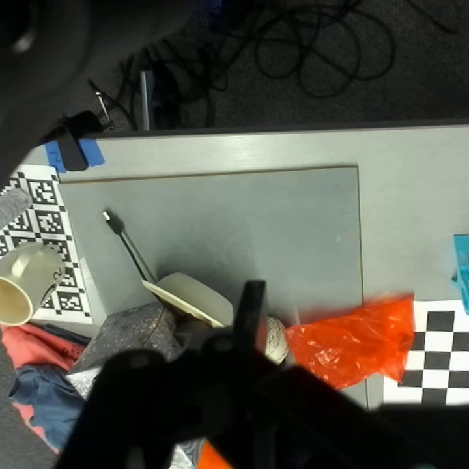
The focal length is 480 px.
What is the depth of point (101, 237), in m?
0.717
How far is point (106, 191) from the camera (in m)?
0.677
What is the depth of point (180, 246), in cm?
70.9
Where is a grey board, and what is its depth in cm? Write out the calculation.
Position in the image: (230, 228)
Edges: (86, 258), (359, 243)
Size in the image = sqrt((359 - 86)^2 + (258 - 243)^2) = 273 px
True size ≈ 42.0 cm
Depth = focal length * true size / size in the image = 480 * 42.0 / 273 = 73.8 cm
